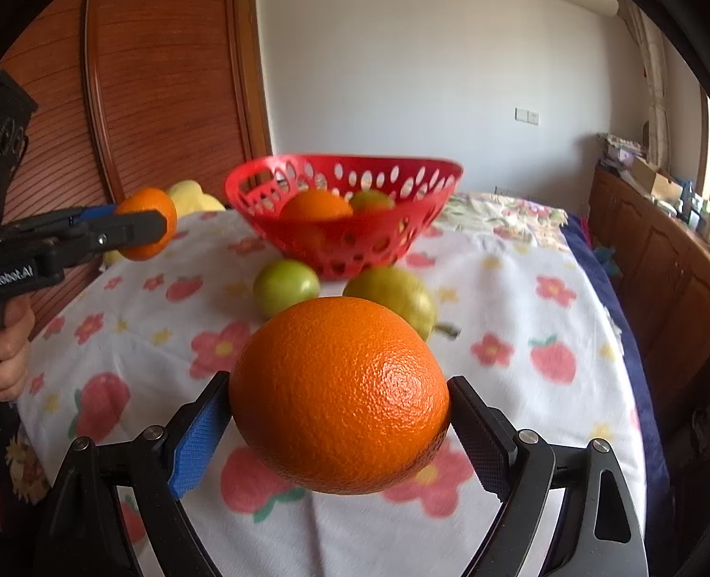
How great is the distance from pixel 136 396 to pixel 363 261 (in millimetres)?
228

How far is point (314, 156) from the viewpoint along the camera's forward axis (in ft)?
1.195

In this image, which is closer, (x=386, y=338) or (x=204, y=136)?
(x=386, y=338)

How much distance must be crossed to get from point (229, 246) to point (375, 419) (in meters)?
0.346

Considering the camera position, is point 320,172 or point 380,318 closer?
point 380,318

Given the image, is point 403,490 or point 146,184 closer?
point 403,490

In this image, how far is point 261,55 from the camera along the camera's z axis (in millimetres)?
1631

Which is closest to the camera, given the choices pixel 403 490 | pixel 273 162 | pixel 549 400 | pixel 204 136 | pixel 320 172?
pixel 403 490

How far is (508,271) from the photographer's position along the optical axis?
286 millimetres

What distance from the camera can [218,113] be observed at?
0.931 meters

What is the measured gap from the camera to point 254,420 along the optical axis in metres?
0.078

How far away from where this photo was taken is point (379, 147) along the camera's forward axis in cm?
191.5

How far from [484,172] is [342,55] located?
1.299m

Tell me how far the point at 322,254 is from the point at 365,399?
17.1 cm

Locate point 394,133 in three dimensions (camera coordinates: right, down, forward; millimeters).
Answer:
(292, -1097, 1810)

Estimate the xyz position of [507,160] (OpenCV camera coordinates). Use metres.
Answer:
(1.054, -0.877, 1.634)

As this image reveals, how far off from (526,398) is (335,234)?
0.183m

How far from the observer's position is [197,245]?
0.367 m

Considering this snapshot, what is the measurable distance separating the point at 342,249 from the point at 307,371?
157 mm

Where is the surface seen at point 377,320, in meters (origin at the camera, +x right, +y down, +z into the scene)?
(0.007, 0.011, 0.094)

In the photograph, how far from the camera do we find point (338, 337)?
0.085 metres

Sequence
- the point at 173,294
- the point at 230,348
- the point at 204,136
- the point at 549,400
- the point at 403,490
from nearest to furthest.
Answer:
the point at 403,490, the point at 549,400, the point at 230,348, the point at 173,294, the point at 204,136

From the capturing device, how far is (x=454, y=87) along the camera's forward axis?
146.2cm
